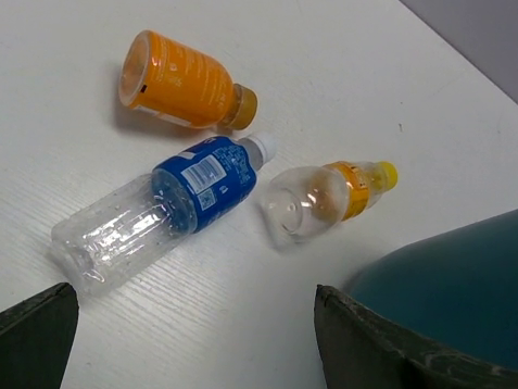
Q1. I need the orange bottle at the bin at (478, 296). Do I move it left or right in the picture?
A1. Right

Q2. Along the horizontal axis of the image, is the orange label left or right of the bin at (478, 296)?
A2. Left

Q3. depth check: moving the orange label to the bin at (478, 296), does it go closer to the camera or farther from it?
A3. Closer

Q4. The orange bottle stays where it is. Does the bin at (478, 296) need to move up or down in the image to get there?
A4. Up

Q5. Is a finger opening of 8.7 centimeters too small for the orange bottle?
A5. No

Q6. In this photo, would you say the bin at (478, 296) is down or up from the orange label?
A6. Down

